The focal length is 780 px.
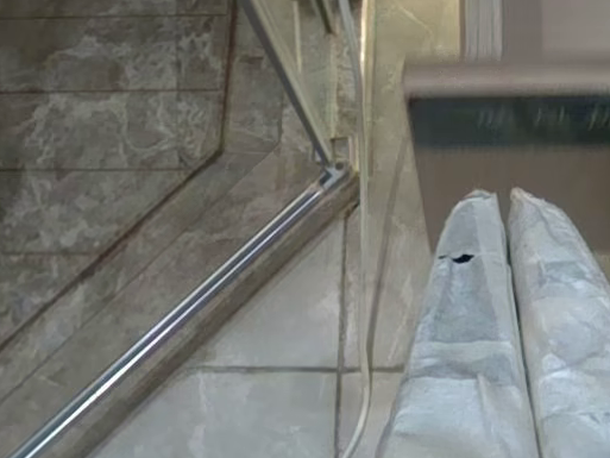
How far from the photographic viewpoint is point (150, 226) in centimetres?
65.5

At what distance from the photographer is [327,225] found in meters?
0.65

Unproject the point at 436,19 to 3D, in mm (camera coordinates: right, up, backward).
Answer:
(118, 186, -682)

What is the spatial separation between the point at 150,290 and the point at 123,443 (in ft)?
0.39

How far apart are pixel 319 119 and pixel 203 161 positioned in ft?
0.42

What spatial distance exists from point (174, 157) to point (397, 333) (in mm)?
237

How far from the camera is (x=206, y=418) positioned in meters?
0.62

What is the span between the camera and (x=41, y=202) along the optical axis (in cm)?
67.6

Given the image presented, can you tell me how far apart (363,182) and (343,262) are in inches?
2.70

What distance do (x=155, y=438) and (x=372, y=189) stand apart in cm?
26.3

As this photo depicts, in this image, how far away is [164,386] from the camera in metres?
0.63

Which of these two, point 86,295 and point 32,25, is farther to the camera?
point 32,25

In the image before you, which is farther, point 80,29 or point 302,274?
point 80,29

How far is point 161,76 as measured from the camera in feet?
2.28

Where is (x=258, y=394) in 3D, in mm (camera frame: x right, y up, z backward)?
(-35, -130, -621)

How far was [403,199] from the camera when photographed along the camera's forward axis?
64.5 centimetres

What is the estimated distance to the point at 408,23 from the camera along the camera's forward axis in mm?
685

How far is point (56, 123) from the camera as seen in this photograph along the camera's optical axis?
697 mm

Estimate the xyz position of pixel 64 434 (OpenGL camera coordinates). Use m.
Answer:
(-0.175, -0.153, -0.605)

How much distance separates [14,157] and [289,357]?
286 millimetres
